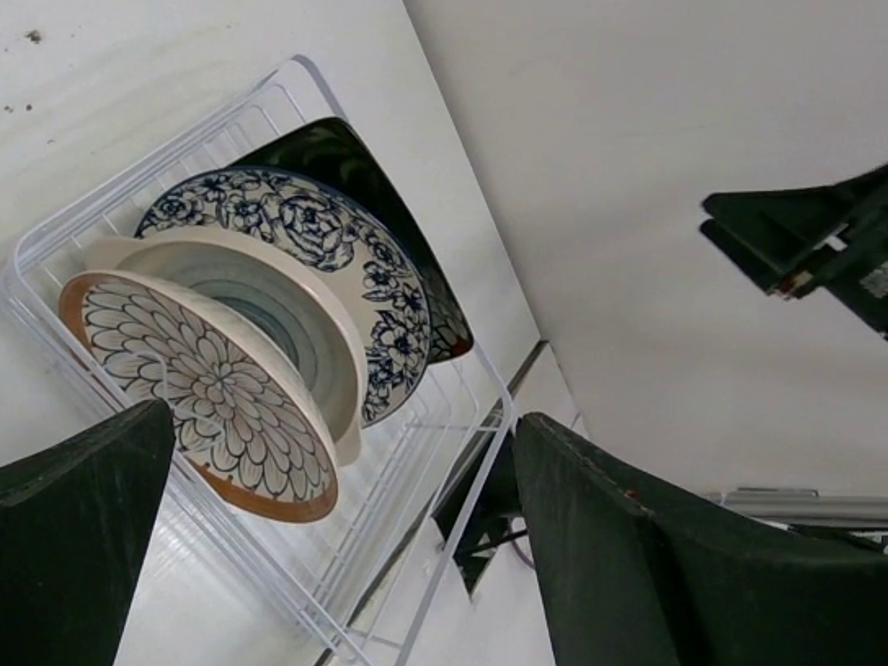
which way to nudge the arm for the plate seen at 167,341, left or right left
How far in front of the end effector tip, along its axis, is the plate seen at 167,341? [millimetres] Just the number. 175
